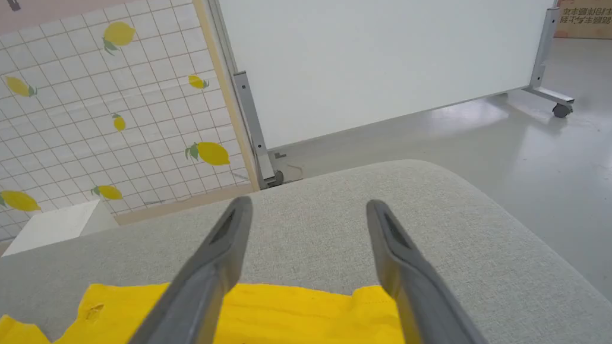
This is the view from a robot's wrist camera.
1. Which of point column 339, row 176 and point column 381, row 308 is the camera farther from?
Point column 339, row 176
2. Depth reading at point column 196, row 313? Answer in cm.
7cm
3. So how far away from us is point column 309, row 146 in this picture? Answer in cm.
119cm
